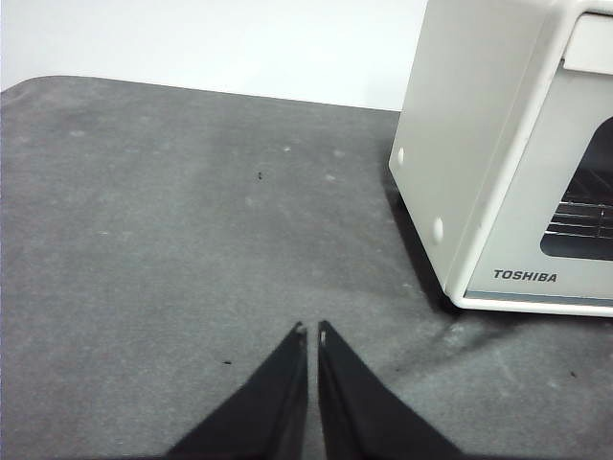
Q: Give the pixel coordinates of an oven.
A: 497,172
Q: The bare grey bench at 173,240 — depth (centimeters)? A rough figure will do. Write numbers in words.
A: Thirty-five centimetres
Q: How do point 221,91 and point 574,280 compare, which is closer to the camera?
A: Point 574,280
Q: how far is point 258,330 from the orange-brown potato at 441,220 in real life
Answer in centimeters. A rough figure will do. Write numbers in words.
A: Not in this picture
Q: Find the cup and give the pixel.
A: Can't see any cup
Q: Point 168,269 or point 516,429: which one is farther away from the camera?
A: Point 168,269
